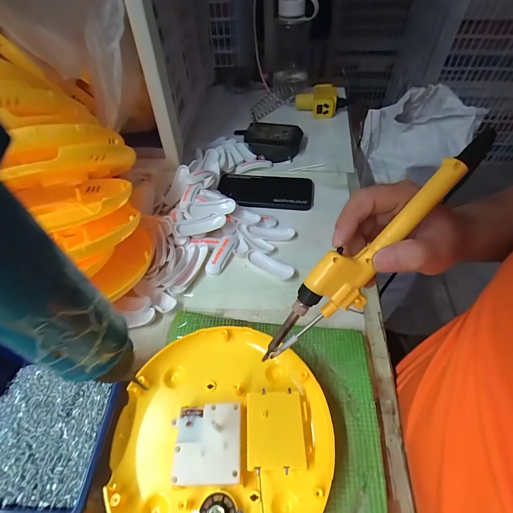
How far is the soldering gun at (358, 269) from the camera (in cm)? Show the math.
Edges: (492, 129), (262, 360)
Physical size ≈ 25.1 cm
Size in pixels = √((492 - 262)² + (360 - 129)²) = 326 px
Focal length ≈ 300 px
Depth = focal length · physical size / size in pixels = 300 · 25.1 / 326 = 23.1 cm
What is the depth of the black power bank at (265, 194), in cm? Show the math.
Edges: (217, 189), (314, 194)
Physical size ≈ 16.3 cm
Size in pixels = √((314 - 217)² + (194 - 189)²) = 97 px
Depth = focal length · physical size / size in pixels = 300 · 16.3 / 97 = 50.4 cm
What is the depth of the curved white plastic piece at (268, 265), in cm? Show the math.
Edges: (247, 253), (292, 277)
Physical size ≈ 6.9 cm
Size in pixels = √((292 - 247)² + (277 - 253)²) = 51 px
Depth = focal length · physical size / size in pixels = 300 · 6.9 / 51 = 40.6 cm
